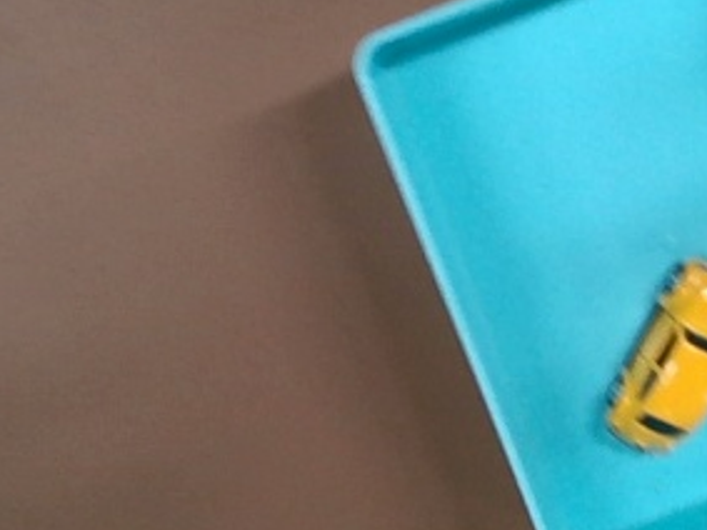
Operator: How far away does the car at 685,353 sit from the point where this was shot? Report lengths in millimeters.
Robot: 493
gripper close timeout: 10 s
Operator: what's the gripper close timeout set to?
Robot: The gripper close timeout is 10 s.
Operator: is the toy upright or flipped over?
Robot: upright, on its wheels
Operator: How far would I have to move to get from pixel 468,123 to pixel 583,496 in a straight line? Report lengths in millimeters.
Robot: 223
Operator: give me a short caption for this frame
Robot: A yellow toy car sits in a turquoise tray on a brown surface.
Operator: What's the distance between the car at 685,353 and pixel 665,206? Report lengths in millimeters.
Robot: 79
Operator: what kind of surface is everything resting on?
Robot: It's a plain, smooth brown surface, possibly a tabletop.
